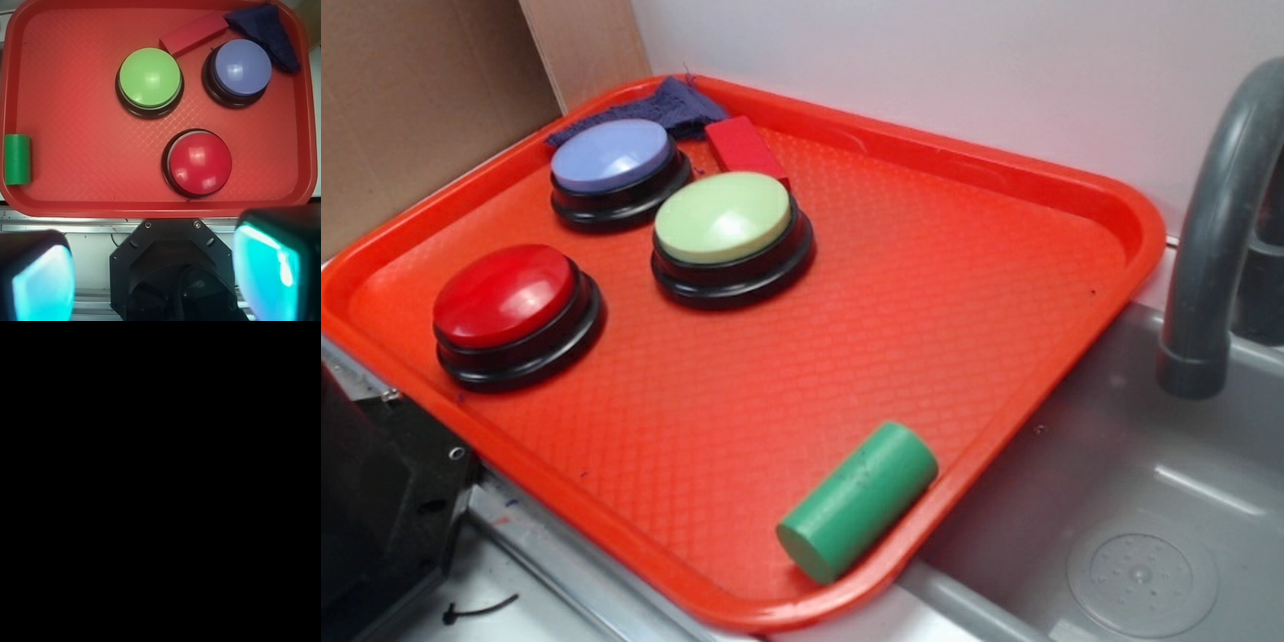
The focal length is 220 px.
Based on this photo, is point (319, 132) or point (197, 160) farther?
point (319, 132)

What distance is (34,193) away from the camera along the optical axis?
276mm

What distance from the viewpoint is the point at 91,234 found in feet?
0.916

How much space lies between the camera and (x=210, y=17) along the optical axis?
0.288 metres

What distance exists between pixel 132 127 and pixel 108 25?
14.5 cm

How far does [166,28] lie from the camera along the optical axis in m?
0.296

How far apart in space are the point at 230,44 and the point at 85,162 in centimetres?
23.2

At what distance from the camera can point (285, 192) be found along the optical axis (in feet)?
0.956

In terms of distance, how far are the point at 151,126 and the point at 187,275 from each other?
0.178 metres

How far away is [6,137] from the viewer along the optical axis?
0.838 feet

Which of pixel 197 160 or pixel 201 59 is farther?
pixel 201 59

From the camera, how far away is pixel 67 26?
0.954 feet

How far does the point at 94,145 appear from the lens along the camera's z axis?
0.283 metres

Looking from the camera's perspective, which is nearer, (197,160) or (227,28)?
(197,160)

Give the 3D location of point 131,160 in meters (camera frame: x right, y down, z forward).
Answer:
(-0.037, 0.000, 0.284)

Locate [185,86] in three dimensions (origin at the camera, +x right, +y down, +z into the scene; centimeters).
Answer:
(3.2, -9.8, 29.3)

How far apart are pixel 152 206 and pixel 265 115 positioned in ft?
0.632

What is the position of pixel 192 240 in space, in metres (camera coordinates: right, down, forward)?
(0.038, 0.097, 0.264)

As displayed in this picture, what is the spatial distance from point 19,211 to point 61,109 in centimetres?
14.0

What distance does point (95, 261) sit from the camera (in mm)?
277

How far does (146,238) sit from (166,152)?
0.107 metres
